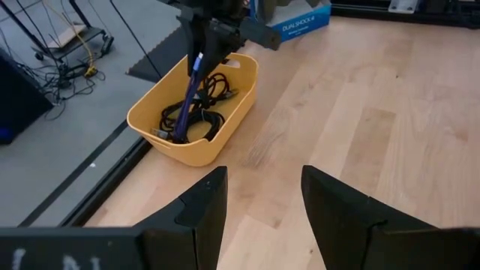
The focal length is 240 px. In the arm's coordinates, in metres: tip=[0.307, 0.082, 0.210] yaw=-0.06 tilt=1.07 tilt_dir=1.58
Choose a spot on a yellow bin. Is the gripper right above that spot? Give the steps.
Yellow bin: pixel (197, 153)
Going straight down, the gripper lands: below the image
Offset right in the image ≈ -0.096 m
Offset up in the image ≈ 0.150 m
Image right, in the arm's axes = (cos(yaw), sin(yaw)) = (cos(-0.06), sin(-0.06)) = (0.998, -0.060)
Image up, in the arm's axes = (-sin(yaw), cos(yaw)) = (0.060, 0.998)
Move = offset right × image right + offset up × image up = -0.096 × (0.998, -0.060) + 0.150 × (0.060, 0.998) = (-0.087, 0.155) m
Goal = tip + move = (0.307, 0.082) + (-0.087, 0.155) = (0.220, 0.237) m
Length of the move = √((-0.087)² + 0.155²) = 0.178 m
Lined up (within 0.02 m)? 0.178 ≥ 0.02, so no
